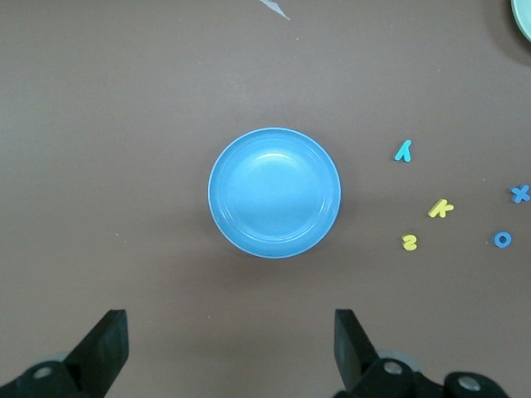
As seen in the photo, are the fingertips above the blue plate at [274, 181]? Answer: No.
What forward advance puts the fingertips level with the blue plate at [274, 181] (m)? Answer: 0.380m.
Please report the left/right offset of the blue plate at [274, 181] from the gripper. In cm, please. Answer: Right by 4.1cm.
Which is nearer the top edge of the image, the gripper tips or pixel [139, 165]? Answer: Pixel [139, 165].
